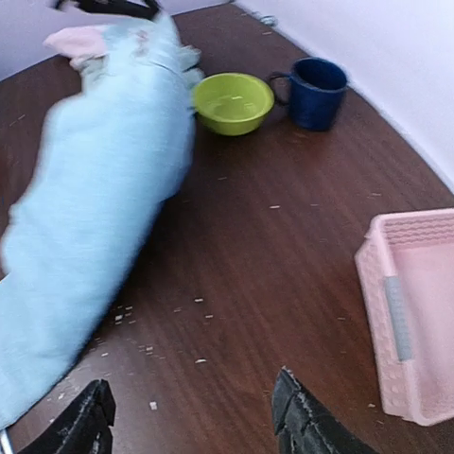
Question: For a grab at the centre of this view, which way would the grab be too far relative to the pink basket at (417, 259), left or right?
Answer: Left

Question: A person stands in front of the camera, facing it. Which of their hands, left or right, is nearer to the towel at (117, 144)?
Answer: Right

